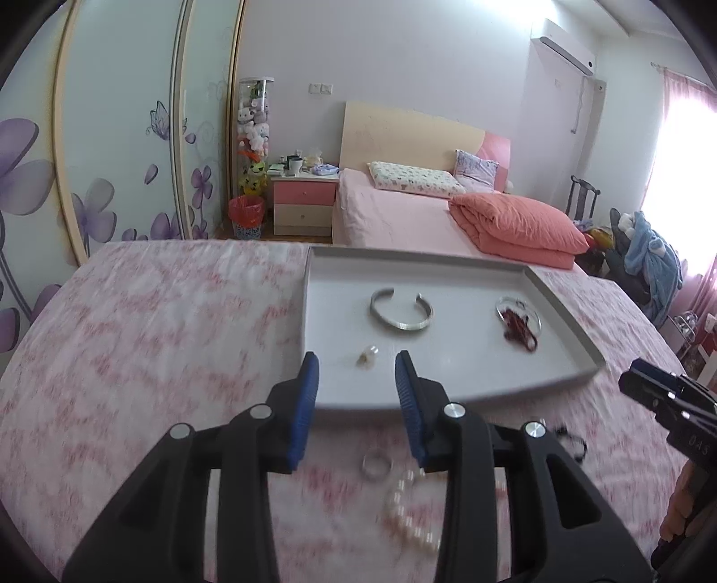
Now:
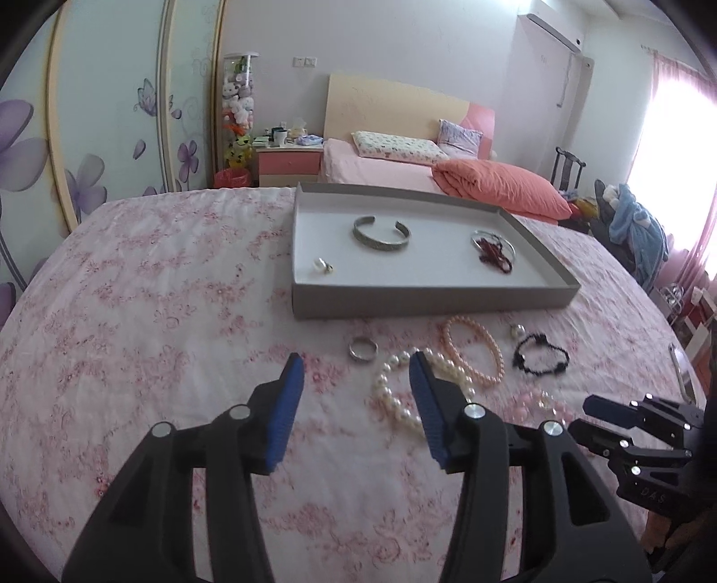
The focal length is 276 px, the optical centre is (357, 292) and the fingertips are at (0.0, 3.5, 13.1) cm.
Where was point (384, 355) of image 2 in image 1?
[399, 470]
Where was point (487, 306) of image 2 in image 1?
[510, 403]
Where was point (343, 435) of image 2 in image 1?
[352, 553]
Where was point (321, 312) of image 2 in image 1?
[332, 418]
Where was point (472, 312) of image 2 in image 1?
[493, 408]
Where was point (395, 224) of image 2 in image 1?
[415, 298]
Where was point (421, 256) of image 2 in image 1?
[442, 336]
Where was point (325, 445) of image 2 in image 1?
[334, 561]
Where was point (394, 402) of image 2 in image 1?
[406, 523]
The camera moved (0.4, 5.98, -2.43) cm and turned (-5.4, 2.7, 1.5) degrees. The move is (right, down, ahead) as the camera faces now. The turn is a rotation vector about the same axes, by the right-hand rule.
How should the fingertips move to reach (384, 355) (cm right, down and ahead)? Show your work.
Match in image 1: (399, 470)
Lens distortion: too large to triangulate
Depth by eye ~ 19.5 cm
Right of the camera = (x - centre x) * depth / focal length = (384 - 357) * 19.5 / 276 = 1.9 cm
Down from the camera = (y - centre y) * depth / focal length = (355 - 292) * 19.5 / 276 = 4.5 cm
From the fingertips = (right, down, depth) - fingertips = (1.9, 4.5, 19.5) - (0.0, 3.5, 13.1) = (1.9, 1.0, 6.4) cm
Would the fingertips close on that exact spot? no
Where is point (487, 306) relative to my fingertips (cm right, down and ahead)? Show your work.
Match in image 1: (510, 403)
Lens distortion: too large to triangulate
Depth by eye ~ 23.5 cm
Right of the camera ~ 12.0 cm
Down from the camera ~ 1.3 cm
From the fingertips = (right, down, depth) - fingertips = (12.0, 1.3, 23.5) - (0.0, 3.5, 13.1) = (12.0, -2.2, 10.4) cm
Would the fingertips close on that exact spot? no
